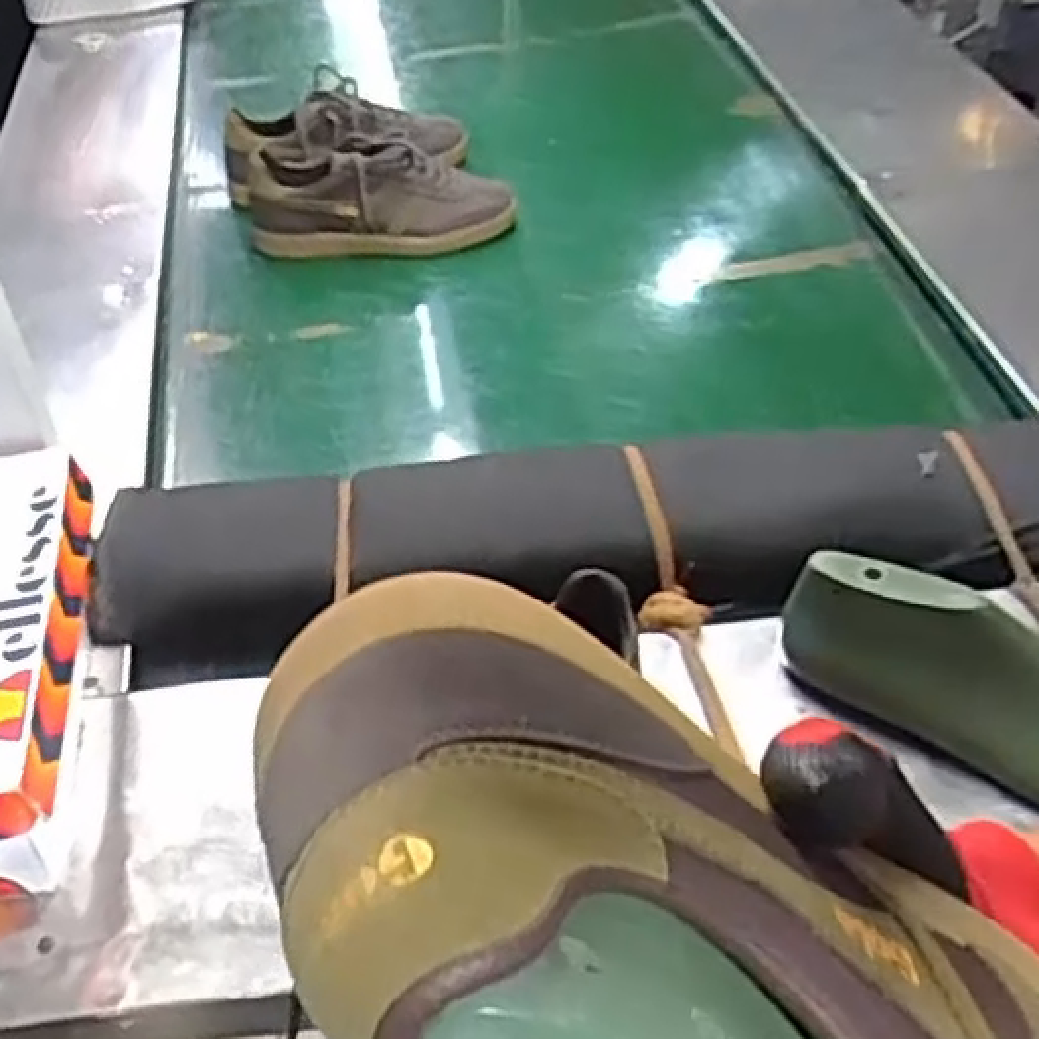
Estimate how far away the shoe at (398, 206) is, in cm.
131.5
